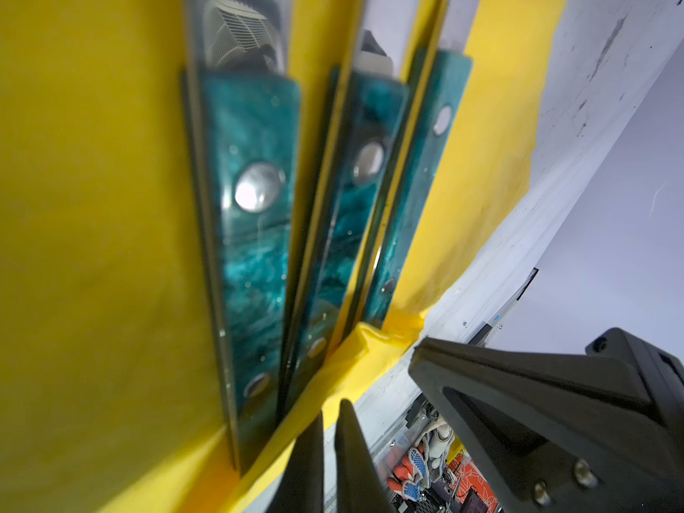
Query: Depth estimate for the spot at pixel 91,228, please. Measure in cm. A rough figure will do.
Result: roughly 4 centimeters
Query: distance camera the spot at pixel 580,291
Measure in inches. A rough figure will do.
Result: roughly 22 inches
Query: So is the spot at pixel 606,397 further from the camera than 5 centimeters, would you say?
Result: yes
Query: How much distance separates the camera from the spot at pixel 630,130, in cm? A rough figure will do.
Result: roughly 43 centimeters
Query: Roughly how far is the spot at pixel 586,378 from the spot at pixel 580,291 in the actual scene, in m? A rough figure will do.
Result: roughly 0.57 meters
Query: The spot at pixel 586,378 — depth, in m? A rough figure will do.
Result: roughly 0.11 meters
